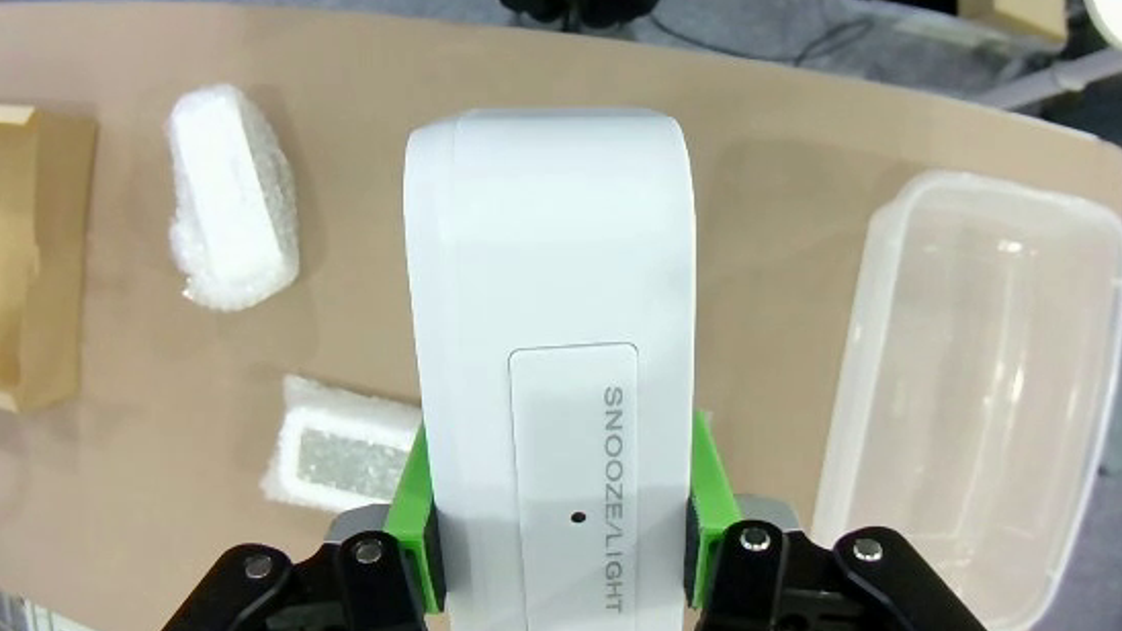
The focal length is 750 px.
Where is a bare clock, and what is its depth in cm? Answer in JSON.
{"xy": [549, 296], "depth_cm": 10.8}
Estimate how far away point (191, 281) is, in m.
0.480
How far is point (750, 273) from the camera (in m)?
0.540
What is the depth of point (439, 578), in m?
0.115
